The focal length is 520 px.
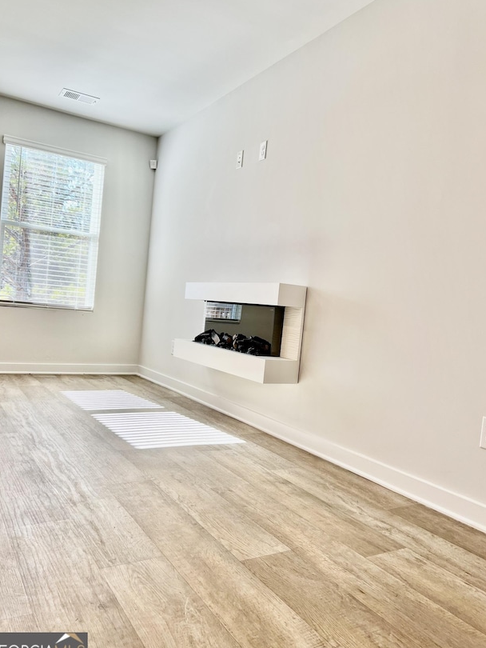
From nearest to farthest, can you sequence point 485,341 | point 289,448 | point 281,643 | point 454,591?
point 281,643 < point 454,591 < point 485,341 < point 289,448

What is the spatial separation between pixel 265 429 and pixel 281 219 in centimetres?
142

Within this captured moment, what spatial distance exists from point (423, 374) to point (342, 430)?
65 cm

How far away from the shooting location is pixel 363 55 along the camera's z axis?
2914mm

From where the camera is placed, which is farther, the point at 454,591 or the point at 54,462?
the point at 54,462

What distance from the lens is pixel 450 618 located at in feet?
4.73

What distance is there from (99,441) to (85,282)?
277cm

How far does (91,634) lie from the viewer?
3.99ft

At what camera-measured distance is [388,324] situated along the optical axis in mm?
2631

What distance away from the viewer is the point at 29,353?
5.02m

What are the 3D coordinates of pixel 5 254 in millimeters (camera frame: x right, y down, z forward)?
(-2218, -647, 4850)

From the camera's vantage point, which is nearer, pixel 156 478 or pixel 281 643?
pixel 281 643

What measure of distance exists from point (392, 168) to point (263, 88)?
159 cm

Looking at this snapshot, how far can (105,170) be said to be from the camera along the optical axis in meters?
5.33

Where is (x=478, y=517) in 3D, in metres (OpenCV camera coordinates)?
(0.96, 0.79, 2.13)

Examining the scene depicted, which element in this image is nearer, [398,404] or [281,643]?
[281,643]

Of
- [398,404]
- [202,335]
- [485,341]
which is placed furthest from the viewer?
[202,335]

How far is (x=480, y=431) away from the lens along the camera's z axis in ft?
7.07

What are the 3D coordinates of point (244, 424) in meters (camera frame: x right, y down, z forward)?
(0.01, 0.71, 3.69)

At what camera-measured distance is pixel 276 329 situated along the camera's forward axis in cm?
332

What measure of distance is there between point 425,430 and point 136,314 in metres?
3.82

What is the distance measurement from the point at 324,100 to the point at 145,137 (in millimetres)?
2893

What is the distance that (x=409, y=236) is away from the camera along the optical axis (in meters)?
2.54
